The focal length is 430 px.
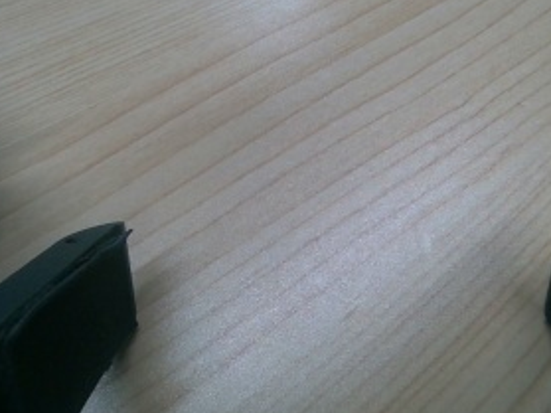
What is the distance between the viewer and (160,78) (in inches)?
5.12

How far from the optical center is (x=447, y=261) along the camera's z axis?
0.329ft

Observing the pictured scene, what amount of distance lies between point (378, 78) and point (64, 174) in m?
0.092

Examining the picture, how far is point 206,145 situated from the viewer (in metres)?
0.118

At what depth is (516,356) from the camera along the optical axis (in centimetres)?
9.0

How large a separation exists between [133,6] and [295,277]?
107mm

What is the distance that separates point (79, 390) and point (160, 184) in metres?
0.056

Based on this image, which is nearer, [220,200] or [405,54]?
[220,200]

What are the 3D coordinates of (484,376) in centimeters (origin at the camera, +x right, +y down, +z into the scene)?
(4.5, 3.6, 8.9)

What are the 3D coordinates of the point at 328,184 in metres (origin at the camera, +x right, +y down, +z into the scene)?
(0.014, -0.006, 0.111)

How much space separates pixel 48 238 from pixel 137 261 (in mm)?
24

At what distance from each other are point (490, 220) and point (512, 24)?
7.2 centimetres

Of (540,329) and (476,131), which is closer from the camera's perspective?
(540,329)

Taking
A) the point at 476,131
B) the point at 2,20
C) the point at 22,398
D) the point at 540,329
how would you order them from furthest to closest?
the point at 2,20 > the point at 476,131 > the point at 540,329 > the point at 22,398

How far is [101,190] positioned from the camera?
0.113m

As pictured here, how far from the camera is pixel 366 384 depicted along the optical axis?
8.9cm

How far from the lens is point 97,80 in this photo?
131 mm

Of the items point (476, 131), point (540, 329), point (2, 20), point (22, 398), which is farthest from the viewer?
point (2, 20)

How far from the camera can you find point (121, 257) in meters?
0.080

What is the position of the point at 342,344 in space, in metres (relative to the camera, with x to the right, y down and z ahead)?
(0.015, 0.030, 0.093)

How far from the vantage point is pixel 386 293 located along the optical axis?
0.098m

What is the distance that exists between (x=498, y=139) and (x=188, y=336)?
0.096 m

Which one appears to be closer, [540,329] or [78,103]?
[540,329]
